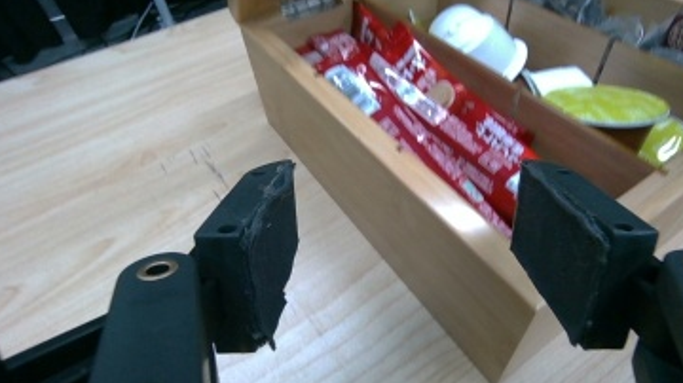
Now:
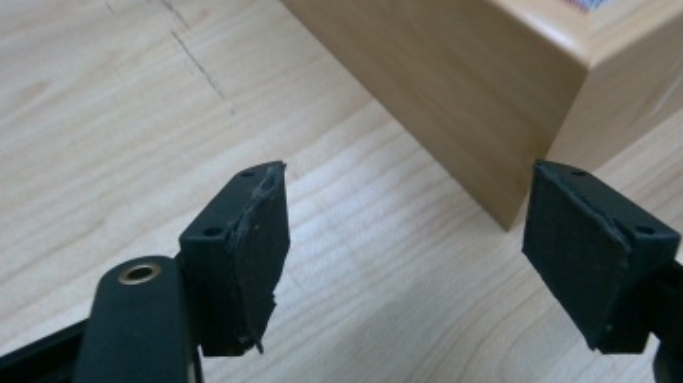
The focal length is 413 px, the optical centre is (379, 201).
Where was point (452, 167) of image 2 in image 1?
[447, 328]
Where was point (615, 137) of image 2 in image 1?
hidden
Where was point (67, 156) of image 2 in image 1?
hidden
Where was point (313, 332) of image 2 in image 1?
out of view
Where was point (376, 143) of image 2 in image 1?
[385, 301]
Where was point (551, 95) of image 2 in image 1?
[514, 315]
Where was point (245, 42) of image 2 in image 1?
hidden
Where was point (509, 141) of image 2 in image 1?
[489, 329]
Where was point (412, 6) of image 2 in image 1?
[413, 221]
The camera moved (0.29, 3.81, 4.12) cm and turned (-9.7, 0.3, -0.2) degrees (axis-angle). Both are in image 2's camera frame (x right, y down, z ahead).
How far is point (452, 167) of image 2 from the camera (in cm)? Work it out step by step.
Match in image 1: (447, 328)
Lens distortion: small
Corrected for the turn = (447, 328) rotated by (9.7, -0.3, 0.2) degrees = (442, 255)
Parallax in y = 255 − 167 = 88 px
Pixels from centre = 255 − 201 = 54 px
Depth = (focal length × move down − pixels from centre × move ahead) ÷ parallax = (413 × 3.81 − 54 × 4.12) ÷ 88 = (1573.53 − 222.48) ÷ 88 = 1351.05 ÷ 88 = 15.4 cm
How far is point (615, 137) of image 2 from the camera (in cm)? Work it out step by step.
Match in image 1: hidden, so can't triangulate
Depth by eye ≈ 13.7 cm
